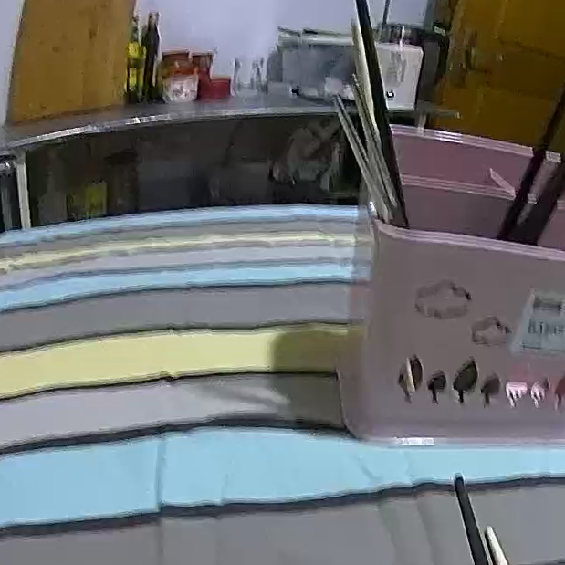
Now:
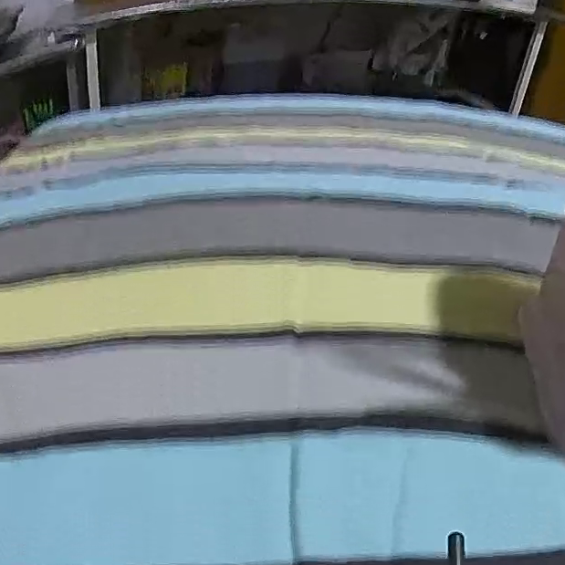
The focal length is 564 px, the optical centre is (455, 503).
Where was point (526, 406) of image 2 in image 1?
[333, 410]
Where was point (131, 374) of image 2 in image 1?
[59, 410]
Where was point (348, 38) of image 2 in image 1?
[248, 150]
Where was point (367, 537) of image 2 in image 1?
[206, 492]
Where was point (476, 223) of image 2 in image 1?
[312, 293]
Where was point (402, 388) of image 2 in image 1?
[239, 404]
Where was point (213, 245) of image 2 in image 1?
[116, 326]
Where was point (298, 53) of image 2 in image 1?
[204, 168]
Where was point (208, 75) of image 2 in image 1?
[125, 191]
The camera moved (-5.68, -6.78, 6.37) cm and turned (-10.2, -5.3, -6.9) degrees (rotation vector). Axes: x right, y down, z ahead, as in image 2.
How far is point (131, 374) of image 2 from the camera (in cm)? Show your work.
In image 1: (59, 410)
Lens distortion: too large to triangulate
Estimated depth ≈ 17.9 cm
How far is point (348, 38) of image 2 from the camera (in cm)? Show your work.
In image 1: (248, 150)
Lens distortion: too large to triangulate
Estimated depth ≈ 108.1 cm
